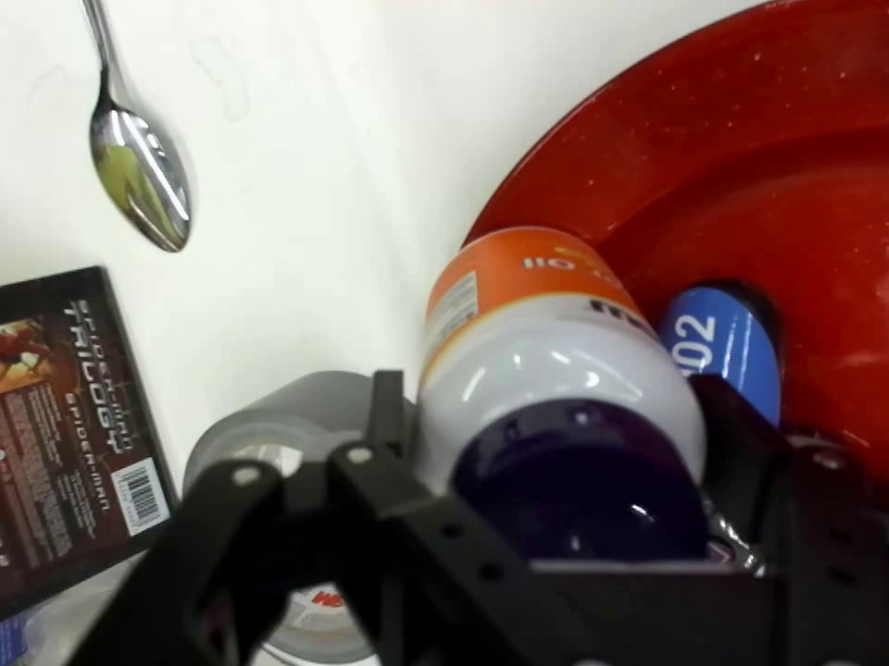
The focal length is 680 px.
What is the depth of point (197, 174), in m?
0.294
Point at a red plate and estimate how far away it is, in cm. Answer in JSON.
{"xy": [786, 160], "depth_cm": 18.6}
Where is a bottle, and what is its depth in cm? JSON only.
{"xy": [564, 433], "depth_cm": 12.3}
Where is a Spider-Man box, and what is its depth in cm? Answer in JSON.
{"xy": [0, 479], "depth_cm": 29.2}
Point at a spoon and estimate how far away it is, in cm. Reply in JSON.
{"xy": [140, 172], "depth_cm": 30.1}
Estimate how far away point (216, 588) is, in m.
0.087
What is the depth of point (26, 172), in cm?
34.0
